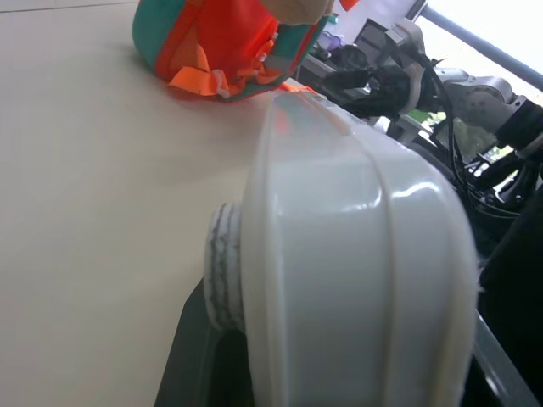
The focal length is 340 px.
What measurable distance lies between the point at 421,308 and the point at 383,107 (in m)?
0.396

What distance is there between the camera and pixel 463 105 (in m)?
0.404

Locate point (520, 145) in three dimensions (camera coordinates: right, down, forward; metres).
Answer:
(0.301, -0.072, 0.400)

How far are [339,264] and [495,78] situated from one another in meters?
0.459

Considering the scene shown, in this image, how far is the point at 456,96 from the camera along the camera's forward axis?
0.402 meters

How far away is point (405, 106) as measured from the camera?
0.407 meters

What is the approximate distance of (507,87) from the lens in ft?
1.293

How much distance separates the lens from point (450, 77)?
40.5 centimetres

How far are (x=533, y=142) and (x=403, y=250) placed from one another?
0.451 metres

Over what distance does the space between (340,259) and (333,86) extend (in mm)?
401

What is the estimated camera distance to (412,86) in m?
0.396

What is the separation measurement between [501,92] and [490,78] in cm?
2.5

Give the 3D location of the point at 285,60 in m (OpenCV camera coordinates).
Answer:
(0.014, -0.146, 0.337)

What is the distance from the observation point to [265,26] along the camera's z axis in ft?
1.043

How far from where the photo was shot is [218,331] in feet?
0.201

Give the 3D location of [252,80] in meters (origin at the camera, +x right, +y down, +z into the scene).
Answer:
(-0.020, -0.128, 0.342)

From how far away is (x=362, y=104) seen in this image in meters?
0.407

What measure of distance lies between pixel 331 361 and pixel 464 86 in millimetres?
439
